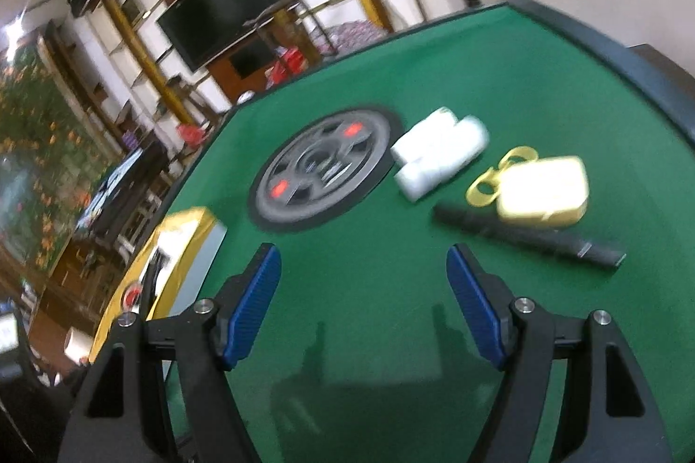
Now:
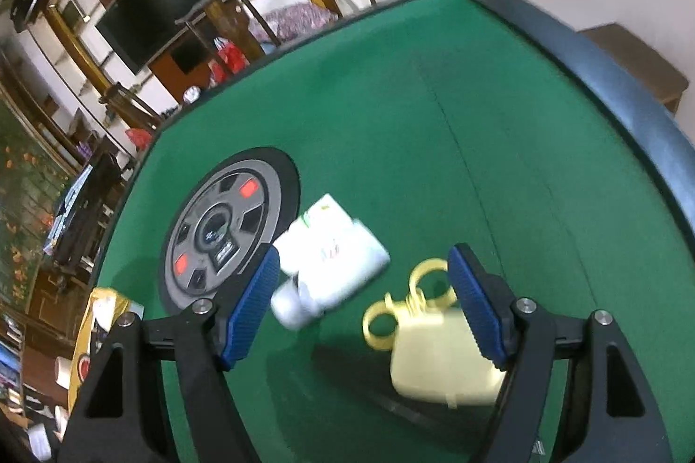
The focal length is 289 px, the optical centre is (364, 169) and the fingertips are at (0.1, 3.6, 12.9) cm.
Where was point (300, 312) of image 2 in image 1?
[424, 181]
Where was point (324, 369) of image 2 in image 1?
[443, 218]
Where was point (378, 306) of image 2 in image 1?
[483, 175]
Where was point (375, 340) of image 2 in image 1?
[483, 196]
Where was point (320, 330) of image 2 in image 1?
[436, 199]
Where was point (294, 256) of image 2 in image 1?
[418, 144]
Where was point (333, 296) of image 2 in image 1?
[450, 168]
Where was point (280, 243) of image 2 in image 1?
[399, 145]
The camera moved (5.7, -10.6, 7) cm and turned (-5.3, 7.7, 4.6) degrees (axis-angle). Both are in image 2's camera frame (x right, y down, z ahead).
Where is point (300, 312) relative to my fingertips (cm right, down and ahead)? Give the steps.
Match in image 1: (424, 181)
Lens distortion: too large to triangulate
Depth ≈ 15.9 cm
Right of the camera ≈ -3.9 cm
Down from the camera ≈ 8.8 cm
From the fingertips = (right, down, depth) − fingertips = (-3.9, 8.8, 15.9) − (0.1, 3.6, 12.9) = (-4.0, 5.2, 3.0) cm
Would closing now pinch that exact spot? no
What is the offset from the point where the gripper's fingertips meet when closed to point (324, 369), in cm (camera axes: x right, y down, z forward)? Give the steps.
Match in image 1: (443, 218)
Lens distortion: too large to triangulate
Depth ≈ 15.0 cm
Right of the camera ≈ -2.6 cm
Down from the camera ≈ 12.7 cm
From the fingertips = (right, down, depth) − fingertips = (-2.6, 12.7, 15.0) − (0.1, 3.6, 12.9) = (-2.7, 9.1, 2.1) cm
Would closing now pinch that exact spot? no
